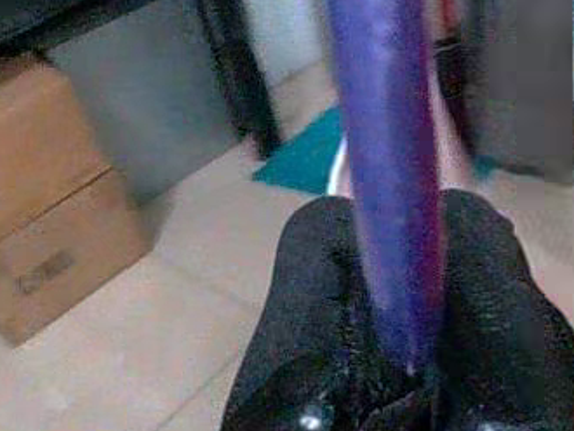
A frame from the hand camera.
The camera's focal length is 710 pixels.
How much distance separates the camera from the spot at (547, 348)? Report lengths in cm. A rough figure will do.
6 centimetres.
Give me the range from the camera to the spot at (545, 327). Report lengths in cm. A rough figure will do.
6 centimetres.
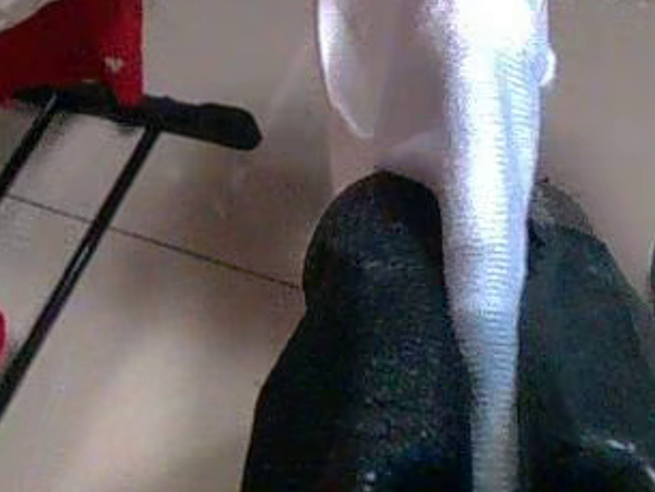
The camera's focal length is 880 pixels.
How much distance separates the camera from the spot at (591, 250)? Report lengths in cm. A rough figure will do.
7 centimetres.
Give me the range from the camera to the spot at (495, 243). Report lengths in cm. A rough figure will do.
6 centimetres.
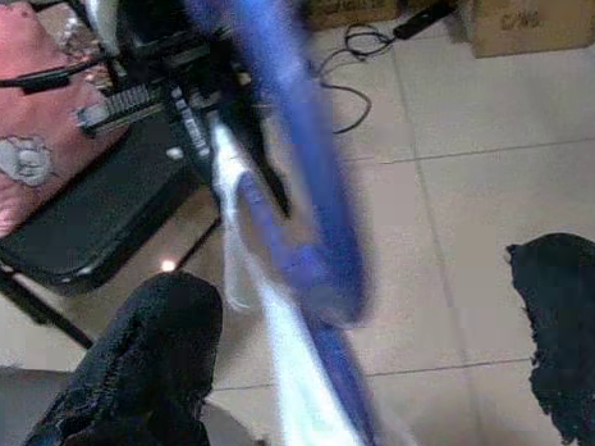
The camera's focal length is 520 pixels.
How much distance separates the camera from the spot at (223, 85)? Report lengths in cm. A rough figure will do.
23 centimetres.
Give me the range from the camera to the spot at (46, 418). Report lengths in cm. A rough figure will do.
7 centimetres.
